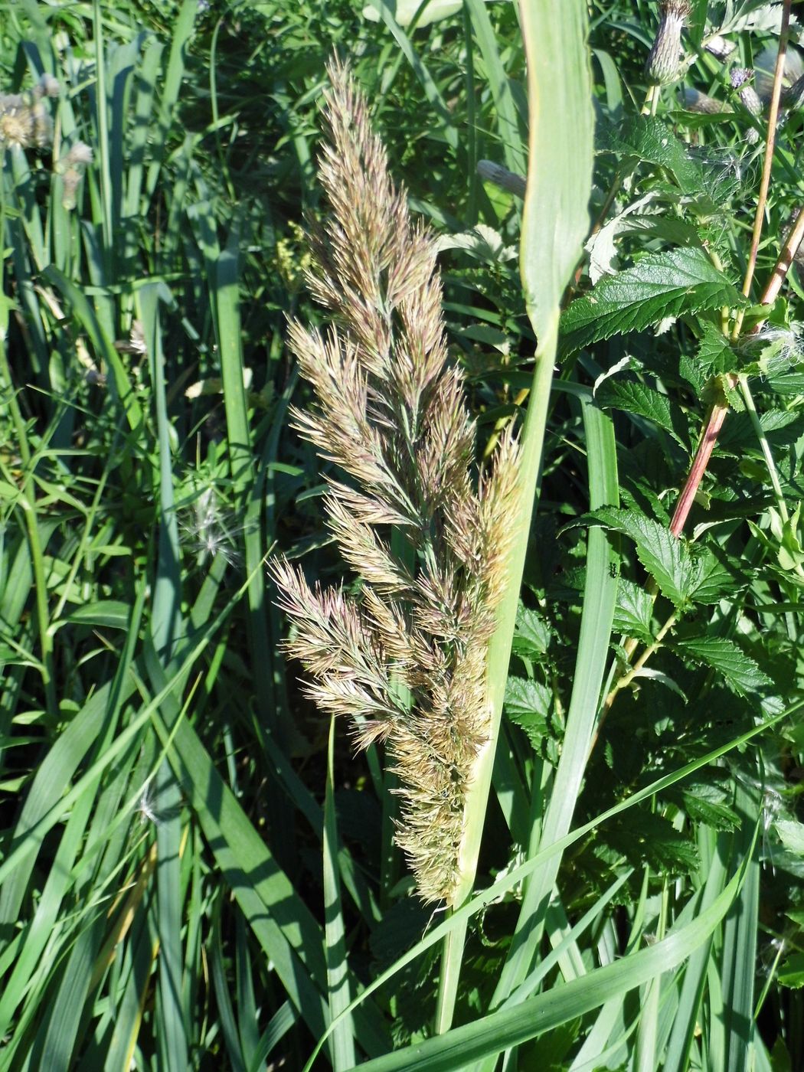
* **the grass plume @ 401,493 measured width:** 5.9 cm
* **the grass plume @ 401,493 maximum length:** 19.8 cm
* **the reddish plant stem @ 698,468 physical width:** 0.4 cm
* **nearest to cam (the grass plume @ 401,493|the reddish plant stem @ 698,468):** the grass plume
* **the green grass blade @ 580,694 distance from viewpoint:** 33.6 cm
